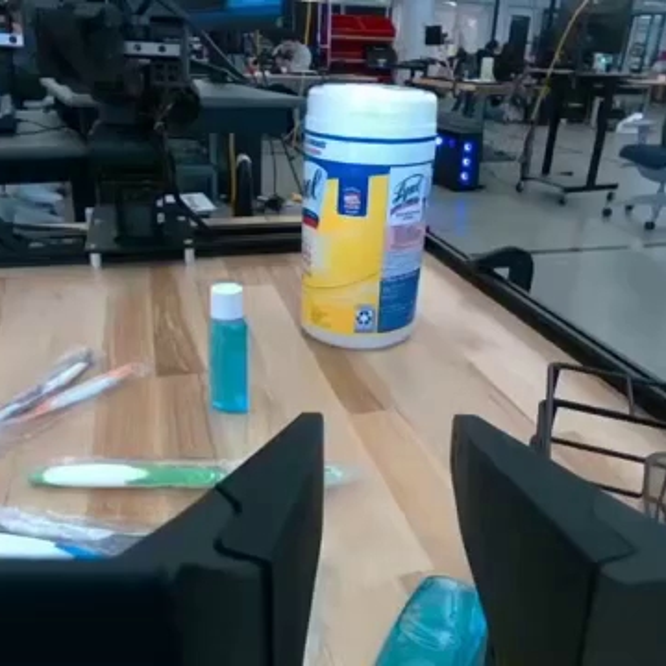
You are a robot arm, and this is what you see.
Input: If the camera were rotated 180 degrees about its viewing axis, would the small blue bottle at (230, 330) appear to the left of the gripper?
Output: No
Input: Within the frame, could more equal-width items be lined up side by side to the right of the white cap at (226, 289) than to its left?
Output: Yes
